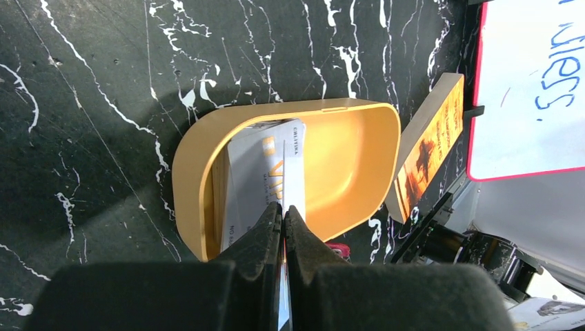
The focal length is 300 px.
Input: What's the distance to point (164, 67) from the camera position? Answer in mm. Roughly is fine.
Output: 153mm
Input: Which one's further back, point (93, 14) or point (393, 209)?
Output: point (393, 209)
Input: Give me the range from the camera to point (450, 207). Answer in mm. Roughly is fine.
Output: 571mm
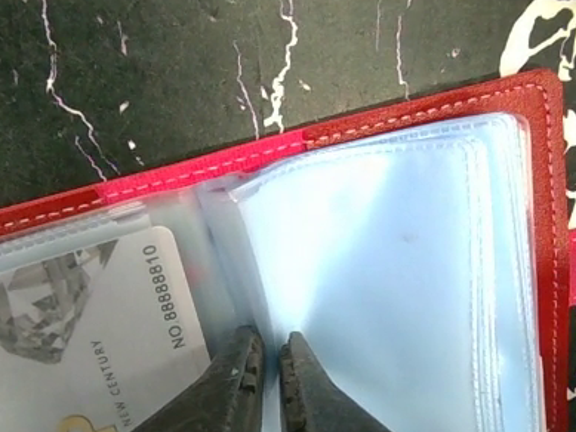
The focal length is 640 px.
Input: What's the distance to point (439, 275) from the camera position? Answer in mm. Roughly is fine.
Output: 139mm
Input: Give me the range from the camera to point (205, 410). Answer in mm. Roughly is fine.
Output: 93mm
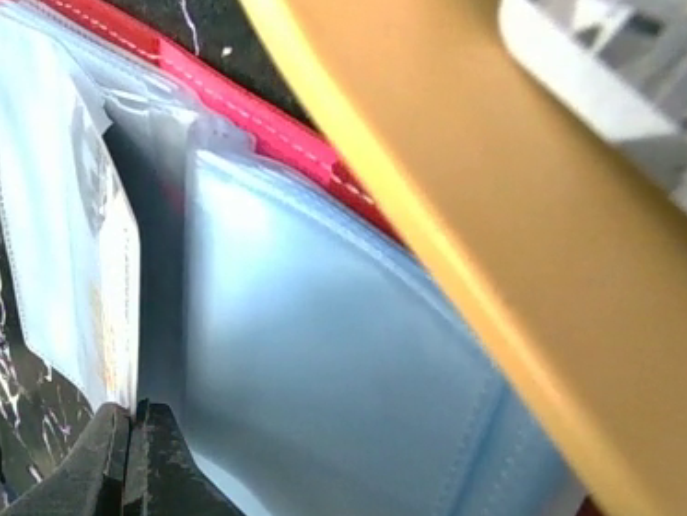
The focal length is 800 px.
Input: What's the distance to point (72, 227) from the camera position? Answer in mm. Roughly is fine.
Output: 150mm
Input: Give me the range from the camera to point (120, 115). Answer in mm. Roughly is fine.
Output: 134mm
